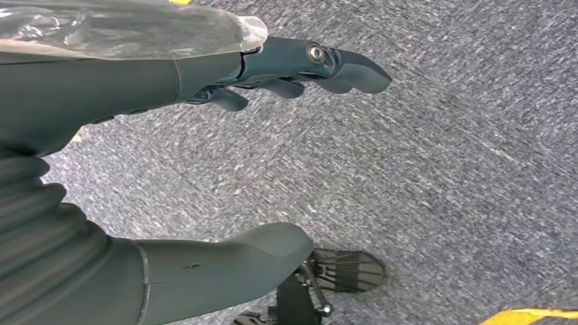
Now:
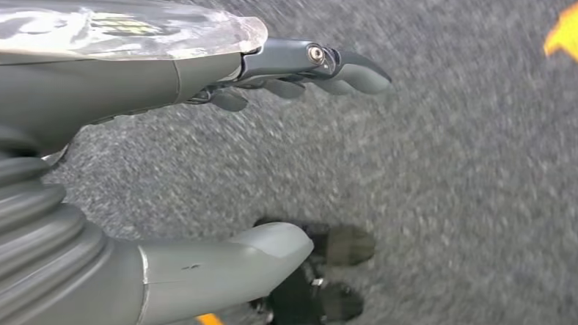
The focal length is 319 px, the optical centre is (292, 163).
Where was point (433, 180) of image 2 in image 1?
[446, 209]
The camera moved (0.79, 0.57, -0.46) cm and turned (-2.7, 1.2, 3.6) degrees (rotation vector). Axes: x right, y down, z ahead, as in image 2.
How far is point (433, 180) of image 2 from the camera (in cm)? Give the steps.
Same point in image 1: (446, 209)
Lens distortion: small
With the camera's turn undone = (446, 209) rotated by (2.7, -1.2, -3.6) degrees = (439, 184)
Parallax in x = 439 - 433 = 6 px, too small to triangulate
Depth ≈ 47.4 cm
